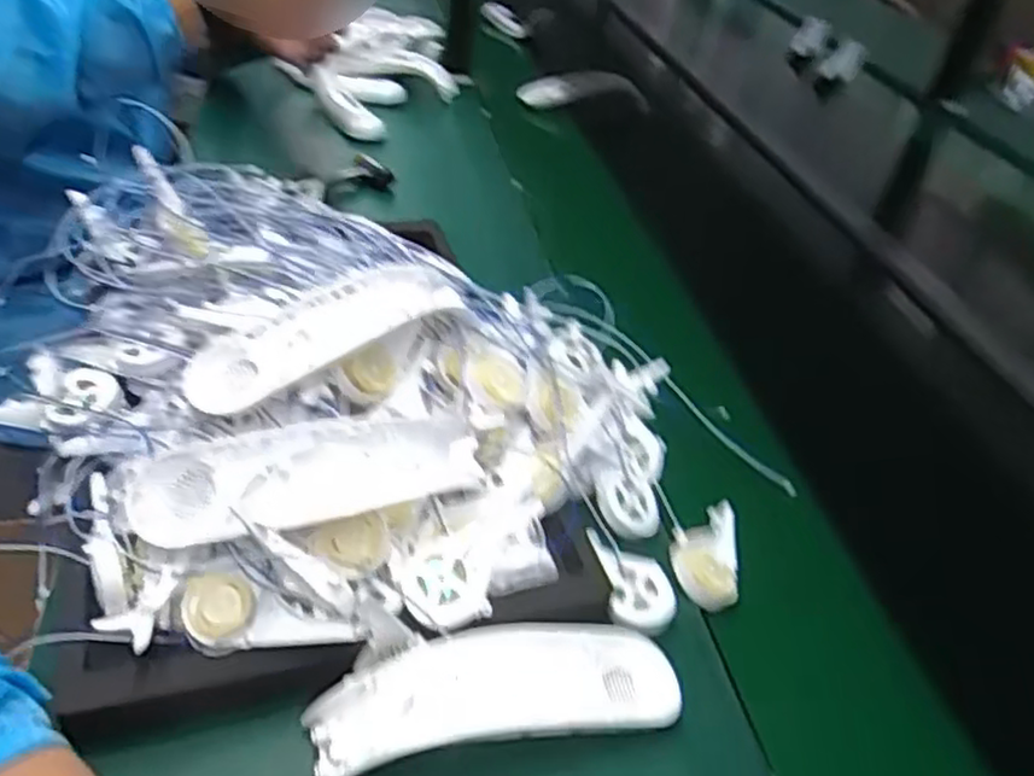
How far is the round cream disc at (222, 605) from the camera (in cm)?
42.0
